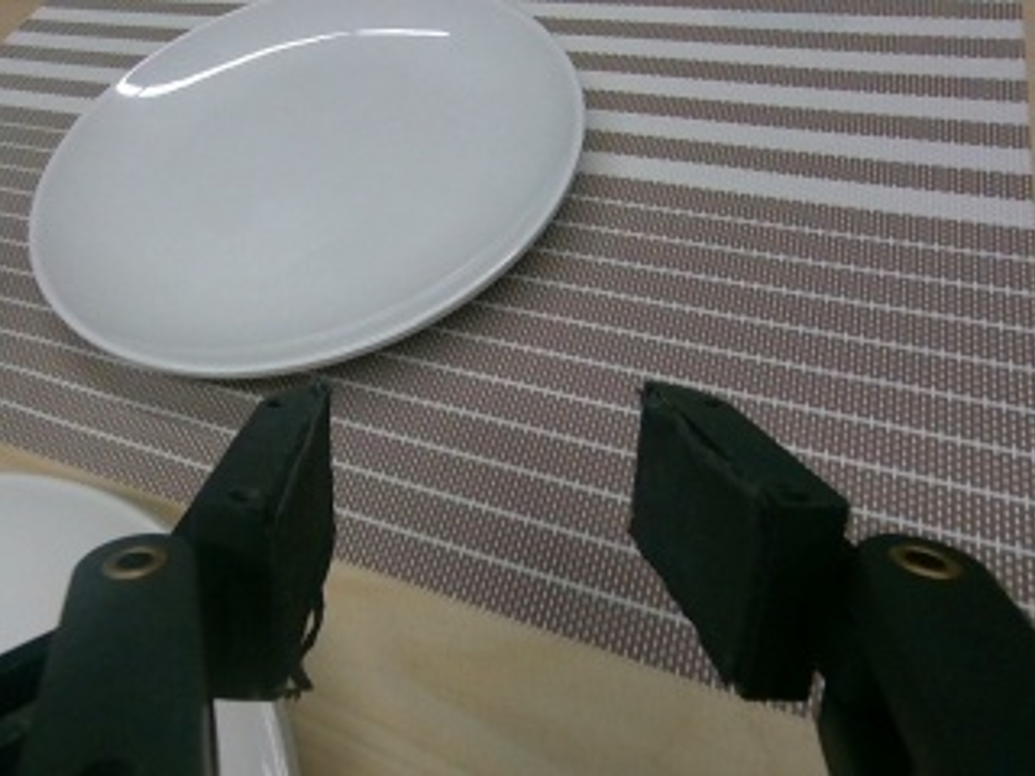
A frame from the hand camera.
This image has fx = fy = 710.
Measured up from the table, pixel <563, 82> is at 0.7 inches.
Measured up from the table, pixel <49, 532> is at 0.8 inches.
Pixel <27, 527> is 0.8 inches above the table.
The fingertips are 3.0 inches off the table.
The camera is 6.9 inches above the table.
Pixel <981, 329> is 0.0 inches above the table.
